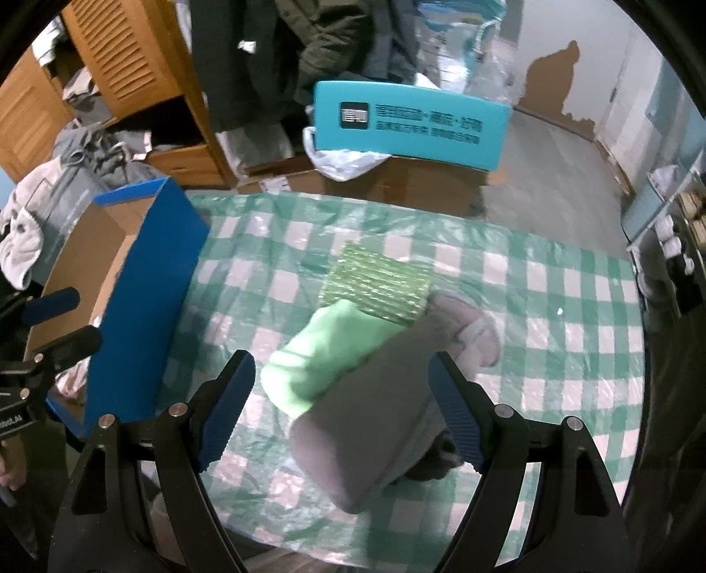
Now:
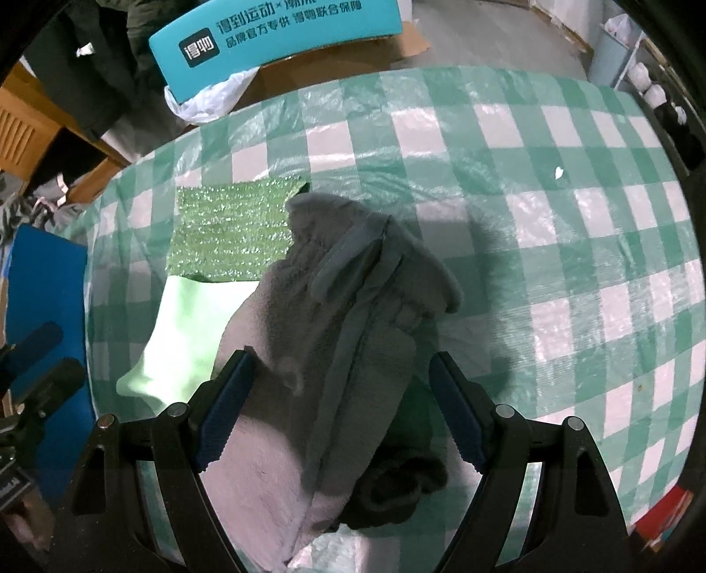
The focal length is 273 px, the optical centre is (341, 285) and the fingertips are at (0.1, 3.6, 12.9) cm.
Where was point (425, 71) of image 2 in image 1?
[510, 232]
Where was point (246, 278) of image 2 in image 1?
[387, 319]
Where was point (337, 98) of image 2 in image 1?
[460, 230]
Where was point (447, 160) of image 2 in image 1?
[504, 290]
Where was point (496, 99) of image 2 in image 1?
[541, 260]
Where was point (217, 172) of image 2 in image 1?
[373, 242]
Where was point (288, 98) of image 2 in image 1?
[432, 216]
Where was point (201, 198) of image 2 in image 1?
[365, 257]
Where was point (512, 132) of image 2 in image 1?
[542, 282]
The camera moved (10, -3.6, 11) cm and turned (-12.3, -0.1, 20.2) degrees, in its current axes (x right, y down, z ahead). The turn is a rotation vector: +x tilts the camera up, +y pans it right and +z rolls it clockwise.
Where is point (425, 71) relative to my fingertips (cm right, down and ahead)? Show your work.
Same point in image 1: (510, 232)
Lens distortion: too large to triangulate
Estimated depth: about 14.2 cm
Right of the camera: about 5.9 cm
Down from the camera: about -15.1 cm
From the fingertips = (right, down, depth) - fingertips = (5.9, -15.1, 14.2) - (0.1, 3.6, 12.9) = (5.8, -18.7, 1.3) cm
Between the fingers? no
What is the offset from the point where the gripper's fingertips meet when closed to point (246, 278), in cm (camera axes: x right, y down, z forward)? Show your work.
Same point in image 1: (387, 319)
Lens distortion: small
With the camera's turn undone = (387, 319) rotated by (12.3, 0.1, -20.2) degrees = (386, 243)
Shift in x = 386 - 246 = 140 px
Pixels from centre = 386 - 341 = 45 px
Depth = (focal length * move right - pixels from centre * move ahead) / shift = (273 * 10 - 45 * 11) / 140 = (2730 - 495) / 140 = 2235 / 140 = 16.0 cm
Right of the camera: about -5.8 cm
Down from the camera: about -0.4 cm
From the fingertips = (right, down, depth) - fingertips = (-5.8, -0.4, 16.0) - (0.1, 3.6, 12.9) = (-5.9, -4.0, 3.1) cm
Between the fingers? no
